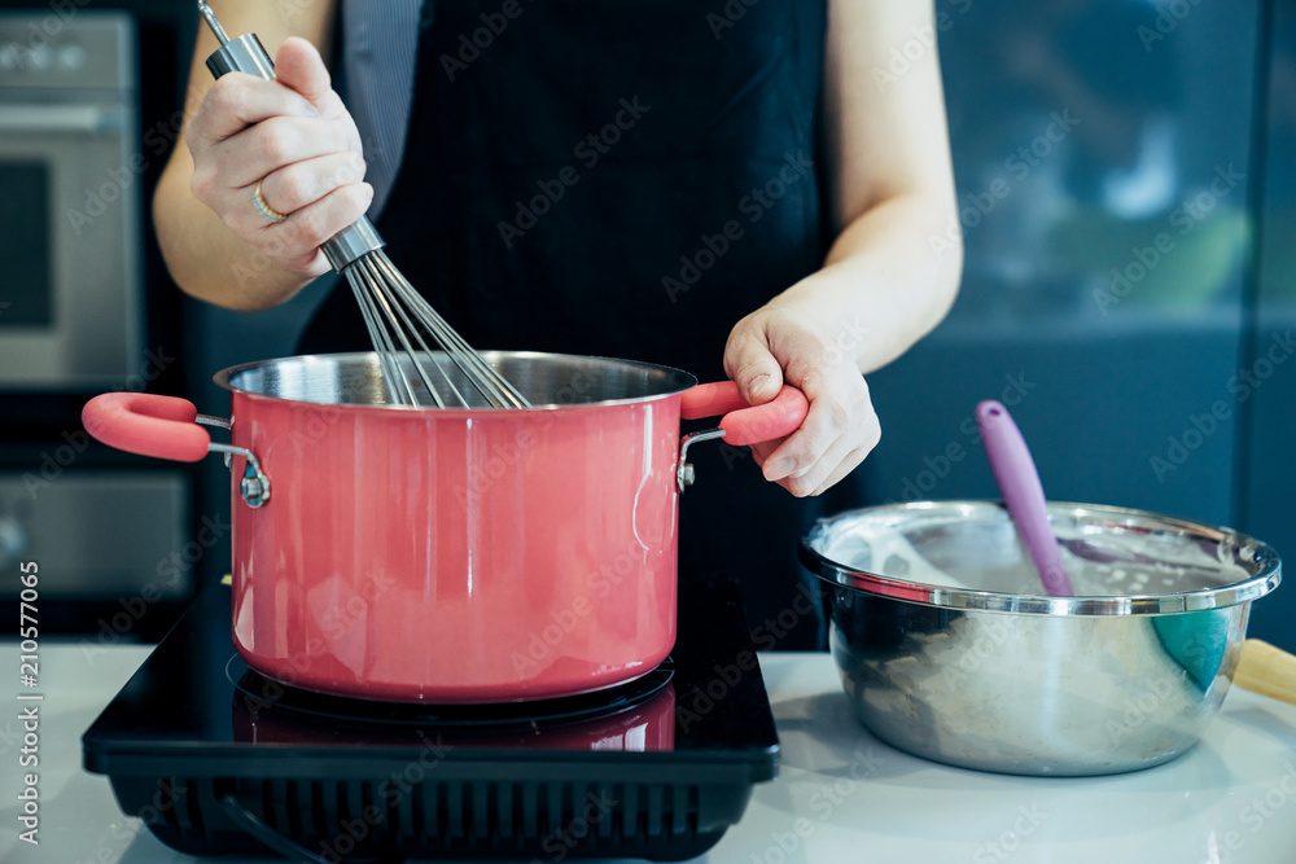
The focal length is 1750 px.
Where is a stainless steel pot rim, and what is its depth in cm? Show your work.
Pixel: (535, 359)
Edge pixels: (213, 378), (695, 382)
Span in the image = √((695 − 213)² + (382 − 378)²) = 482 px
Physical span ≈ 25.1 cm
Distance from the camera = focal length × physical span ÷ span in the image = 1750 × 25.1 ÷ 482 = 91.1 cm
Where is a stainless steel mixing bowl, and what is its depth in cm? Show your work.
Pixel: (1027, 645)
Edge pixels: (832, 622), (1240, 641)
Span in the image = √((1240 − 832)² + (641 − 622)²) = 408 px
Physical span ≈ 21.4 cm
Distance from the camera = focal length × physical span ÷ span in the image = 1750 × 21.4 ÷ 408 = 91.8 cm
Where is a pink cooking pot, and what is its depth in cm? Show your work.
Pixel: (451, 518)
Edge pixels: (88, 430), (793, 430)
Span in the image = 793 − 88 = 705 px
Physical span ≈ 32.6 cm
Distance from the camera = focal length × physical span ÷ span in the image = 1750 × 32.6 ÷ 705 = 80.9 cm
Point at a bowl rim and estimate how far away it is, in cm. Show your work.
Pixel: (1051, 604)
Edge pixels: (802, 561), (1281, 577)
Span in the image = √((1281 − 802)² + (577 − 561)²) = 479 px
Physical span ≈ 24.7 cm
Distance from the camera = focal length × physical span ÷ span in the image = 1750 × 24.7 ÷ 479 = 90.2 cm
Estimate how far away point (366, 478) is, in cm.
79.5
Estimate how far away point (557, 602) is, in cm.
81.4
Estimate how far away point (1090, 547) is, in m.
1.078
